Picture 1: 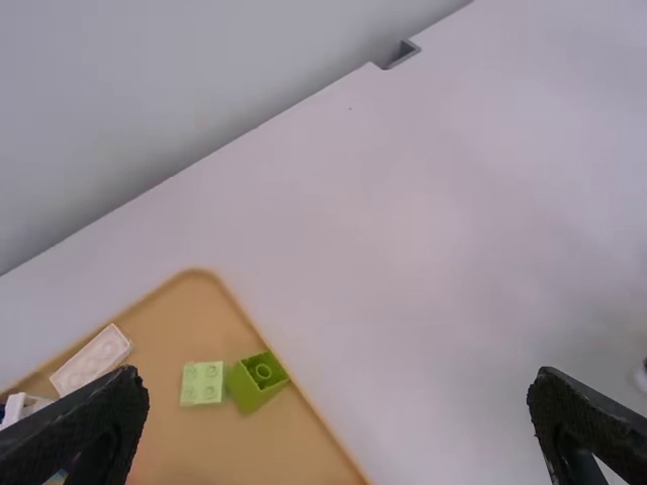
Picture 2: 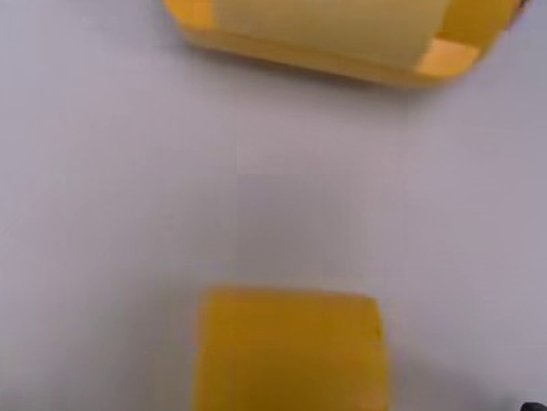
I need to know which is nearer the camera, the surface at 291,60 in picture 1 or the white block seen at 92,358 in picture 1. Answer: white block seen at 92,358 in picture 1
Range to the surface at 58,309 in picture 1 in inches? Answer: 15.0
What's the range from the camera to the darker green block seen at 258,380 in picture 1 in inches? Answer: 12.1
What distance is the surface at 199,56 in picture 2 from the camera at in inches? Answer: 4.1
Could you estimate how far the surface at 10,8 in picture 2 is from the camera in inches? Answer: 4.1
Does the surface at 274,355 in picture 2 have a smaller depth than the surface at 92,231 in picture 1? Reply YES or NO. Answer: YES.
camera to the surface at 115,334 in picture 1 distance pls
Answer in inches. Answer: 13.6
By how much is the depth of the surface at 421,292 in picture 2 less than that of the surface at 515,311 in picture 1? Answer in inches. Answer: 9.4
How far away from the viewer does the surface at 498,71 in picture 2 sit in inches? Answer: 4.1
